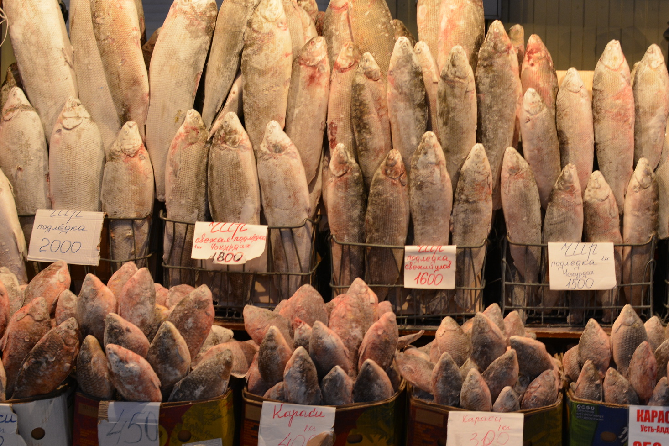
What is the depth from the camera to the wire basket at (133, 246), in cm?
211.9
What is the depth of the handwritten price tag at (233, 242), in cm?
201.2
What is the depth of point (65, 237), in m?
2.070
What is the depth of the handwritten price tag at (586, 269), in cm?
200.8
